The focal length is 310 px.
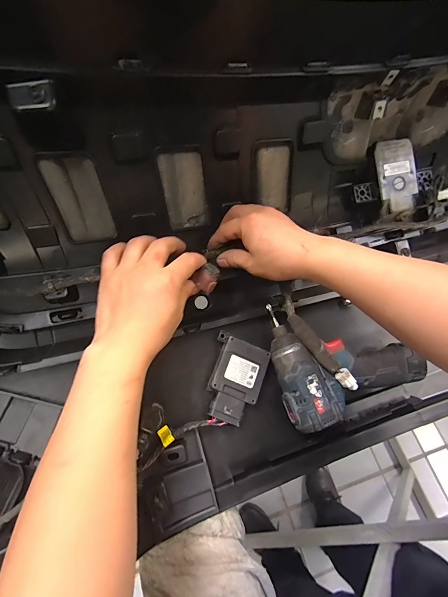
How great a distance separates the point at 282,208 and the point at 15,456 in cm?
43.1

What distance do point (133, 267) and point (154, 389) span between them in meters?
0.138

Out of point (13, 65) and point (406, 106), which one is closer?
point (13, 65)

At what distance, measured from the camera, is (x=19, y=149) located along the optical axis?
29.4 centimetres

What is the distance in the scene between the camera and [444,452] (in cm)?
136.3

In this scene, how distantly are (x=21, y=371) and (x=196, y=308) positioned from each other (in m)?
0.212

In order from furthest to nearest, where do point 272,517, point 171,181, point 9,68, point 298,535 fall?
point 272,517 → point 298,535 → point 171,181 → point 9,68

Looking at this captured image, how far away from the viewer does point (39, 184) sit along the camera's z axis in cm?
32.2

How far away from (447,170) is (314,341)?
0.394 metres

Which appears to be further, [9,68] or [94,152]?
[94,152]

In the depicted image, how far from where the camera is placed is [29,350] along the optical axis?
0.354 metres

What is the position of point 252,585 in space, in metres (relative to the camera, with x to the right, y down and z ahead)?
(0.028, 0.284, 0.302)

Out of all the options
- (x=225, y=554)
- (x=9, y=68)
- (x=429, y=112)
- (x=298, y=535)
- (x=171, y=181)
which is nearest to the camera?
(x=9, y=68)

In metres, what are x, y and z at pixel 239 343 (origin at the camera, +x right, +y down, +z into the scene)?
(0.019, 0.055, 0.375)

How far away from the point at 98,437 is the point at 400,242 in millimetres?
475

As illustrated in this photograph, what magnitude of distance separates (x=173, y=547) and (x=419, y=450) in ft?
4.729

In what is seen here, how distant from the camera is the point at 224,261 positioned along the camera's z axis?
0.386 metres

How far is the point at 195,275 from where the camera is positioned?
35.3 centimetres

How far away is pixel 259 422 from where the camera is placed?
0.360 meters

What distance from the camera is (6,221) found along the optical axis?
329 millimetres

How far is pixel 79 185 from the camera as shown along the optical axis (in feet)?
1.153

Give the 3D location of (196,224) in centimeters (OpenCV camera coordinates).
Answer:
(-3.7, -10.0, 41.4)

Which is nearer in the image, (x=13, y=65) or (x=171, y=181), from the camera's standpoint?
(x=13, y=65)
